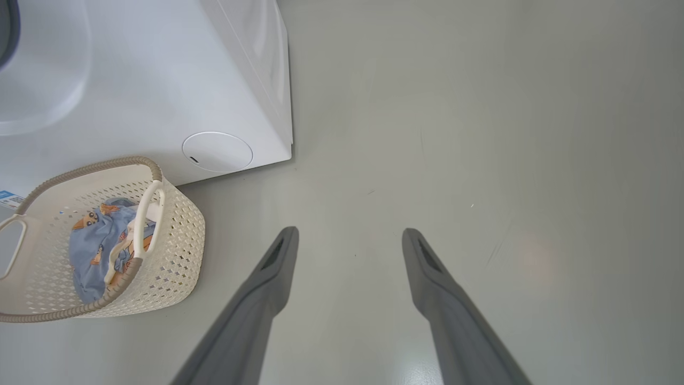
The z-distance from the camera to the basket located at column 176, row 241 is 372 millimeters.
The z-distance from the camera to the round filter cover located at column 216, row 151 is 423 millimeters.
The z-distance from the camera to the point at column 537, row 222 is 354 millimeters.
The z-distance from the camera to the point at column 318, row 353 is 337 millimeters.
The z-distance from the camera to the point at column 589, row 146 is 387 millimeters.
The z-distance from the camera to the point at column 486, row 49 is 526 millimeters.
